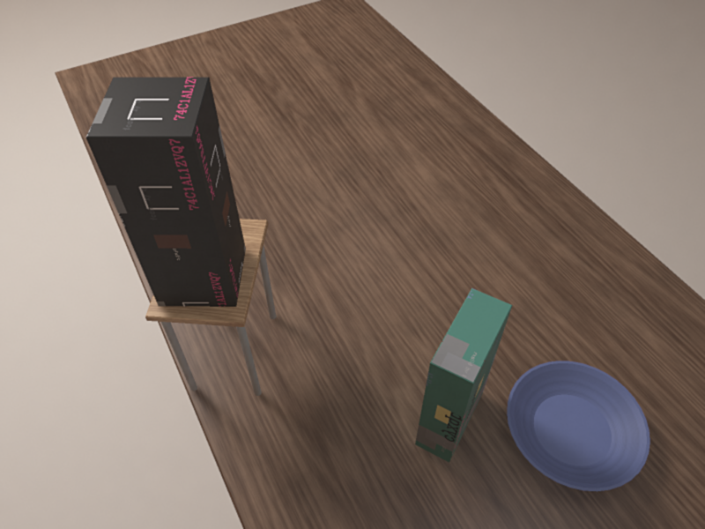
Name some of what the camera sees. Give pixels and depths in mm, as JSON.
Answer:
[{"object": "plate", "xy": [578, 426], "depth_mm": 659}]

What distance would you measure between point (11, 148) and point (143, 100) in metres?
1.78

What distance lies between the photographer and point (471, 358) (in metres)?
0.52

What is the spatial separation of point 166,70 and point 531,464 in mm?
903

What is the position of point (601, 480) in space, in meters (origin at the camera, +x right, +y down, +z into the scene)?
(0.249, 0.217, 0.608)

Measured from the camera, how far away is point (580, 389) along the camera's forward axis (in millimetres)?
683

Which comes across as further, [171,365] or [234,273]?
[171,365]

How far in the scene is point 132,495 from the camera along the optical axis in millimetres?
1238

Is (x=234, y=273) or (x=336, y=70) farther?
(x=336, y=70)

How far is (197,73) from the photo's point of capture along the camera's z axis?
1.10m

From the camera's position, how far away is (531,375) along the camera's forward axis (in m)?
0.68

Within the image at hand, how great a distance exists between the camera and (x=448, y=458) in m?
0.63

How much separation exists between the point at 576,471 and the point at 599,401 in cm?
9.0

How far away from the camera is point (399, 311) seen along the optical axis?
0.76m

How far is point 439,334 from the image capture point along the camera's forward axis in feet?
2.43

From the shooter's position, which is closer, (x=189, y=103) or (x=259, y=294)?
(x=189, y=103)

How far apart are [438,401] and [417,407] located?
0.12 m

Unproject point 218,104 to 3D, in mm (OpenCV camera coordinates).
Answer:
(-229, -273, 1037)
